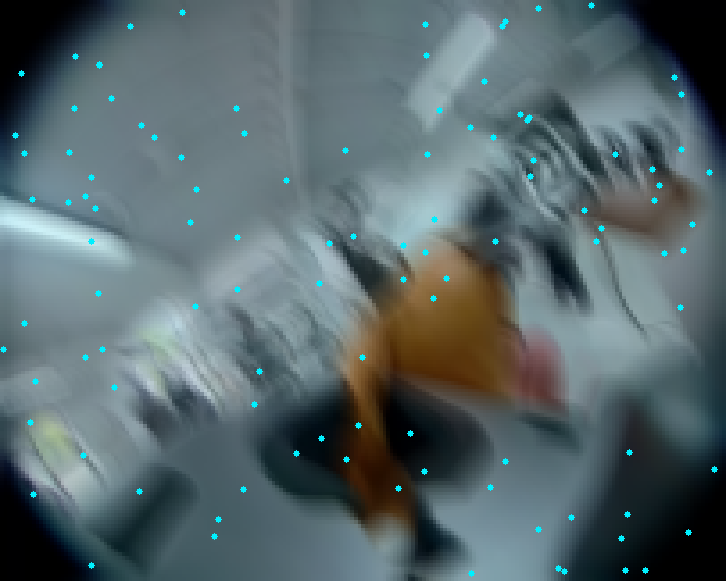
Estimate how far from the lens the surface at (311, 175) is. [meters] Roughly 2.15 m
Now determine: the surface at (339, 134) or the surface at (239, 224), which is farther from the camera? The surface at (239, 224)
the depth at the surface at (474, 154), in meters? Roughly 2.48 m
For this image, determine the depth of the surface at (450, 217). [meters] Roughly 3.85 m
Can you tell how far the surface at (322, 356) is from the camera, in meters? Roughly 2.60 m
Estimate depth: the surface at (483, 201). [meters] Roughly 0.20 m
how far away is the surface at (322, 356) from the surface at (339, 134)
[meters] Roughly 3.14 m
